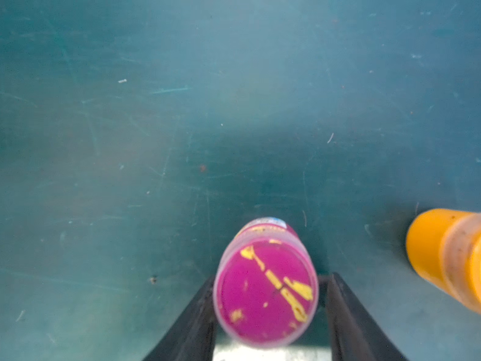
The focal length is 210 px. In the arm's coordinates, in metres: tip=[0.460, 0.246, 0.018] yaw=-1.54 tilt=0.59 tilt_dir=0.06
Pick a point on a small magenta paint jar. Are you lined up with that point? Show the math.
Small magenta paint jar: pixel (266, 282)
Going straight down, the gripper lands at: (270, 289)
Gap right in the picture ≈ -0.001 m
Gap up in the picture ≈ 0.017 m
Picture right, in the arm's axes = (cos(yaw), sin(yaw)) = (cos(-1.54), sin(-1.54)) = (0.031, -1.000)
Picture up, in the arm's axes = (-sin(yaw), cos(yaw)) = (1.000, 0.031)
Move = gap right × picture right + gap up × picture up = -0.001 × (0.031, -1.000) + 0.017 × (1.000, 0.031) = (0.017, 0.002) m
Goal = tip + move = (0.460, 0.246) + (0.017, 0.002) = (0.477, 0.248) m
Distance to move = √(0.017² + 0.002²) = 0.017 m
Lined up (within 0.02 m)? 0.017 < 0.02, so yes
